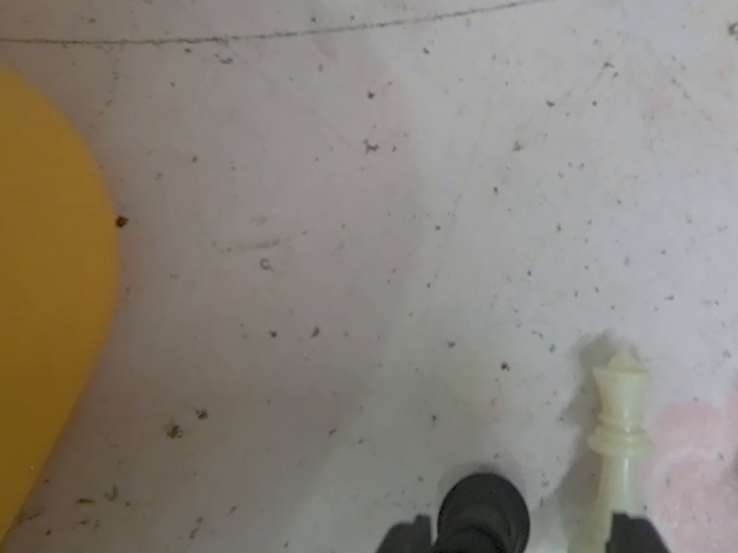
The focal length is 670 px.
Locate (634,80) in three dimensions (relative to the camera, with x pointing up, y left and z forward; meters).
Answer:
(0.038, -0.055, 0.130)

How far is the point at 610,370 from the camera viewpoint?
128 millimetres

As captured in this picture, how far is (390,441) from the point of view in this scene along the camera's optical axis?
14.8cm

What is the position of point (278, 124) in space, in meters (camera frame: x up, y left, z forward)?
(0.031, 0.018, 0.147)

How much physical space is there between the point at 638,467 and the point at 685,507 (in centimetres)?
1.8

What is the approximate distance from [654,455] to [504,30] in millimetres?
89

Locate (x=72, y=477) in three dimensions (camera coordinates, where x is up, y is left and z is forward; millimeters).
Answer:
(-37, 58, 163)

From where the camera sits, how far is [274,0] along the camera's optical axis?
145 millimetres

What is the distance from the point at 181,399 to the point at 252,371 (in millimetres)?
15

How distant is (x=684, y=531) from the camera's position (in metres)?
0.137

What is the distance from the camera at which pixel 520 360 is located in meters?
0.141

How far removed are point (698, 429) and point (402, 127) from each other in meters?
0.086

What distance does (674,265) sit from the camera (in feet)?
0.434

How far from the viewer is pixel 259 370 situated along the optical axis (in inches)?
6.02

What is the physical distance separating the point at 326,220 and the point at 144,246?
3.8cm

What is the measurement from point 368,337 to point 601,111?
6.6 cm

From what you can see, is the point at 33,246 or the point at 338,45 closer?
the point at 33,246

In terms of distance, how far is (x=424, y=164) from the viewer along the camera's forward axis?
14.2 centimetres

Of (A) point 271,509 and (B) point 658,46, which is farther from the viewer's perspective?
(A) point 271,509

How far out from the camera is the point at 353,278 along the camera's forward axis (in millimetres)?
147

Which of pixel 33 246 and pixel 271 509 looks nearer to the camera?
pixel 33 246
